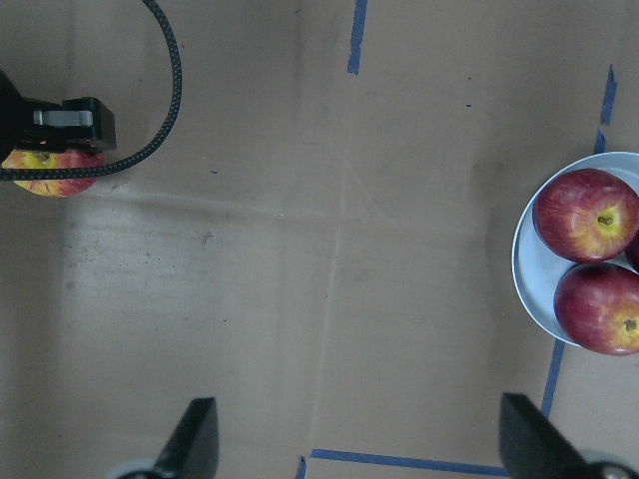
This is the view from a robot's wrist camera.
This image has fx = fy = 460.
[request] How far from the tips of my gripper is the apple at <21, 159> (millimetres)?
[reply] about 339 mm
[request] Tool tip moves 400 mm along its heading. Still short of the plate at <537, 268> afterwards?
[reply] nope
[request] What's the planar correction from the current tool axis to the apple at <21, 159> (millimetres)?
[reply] left by 247 mm, up by 102 mm
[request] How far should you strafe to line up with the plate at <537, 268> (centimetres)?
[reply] right by 19.3 cm
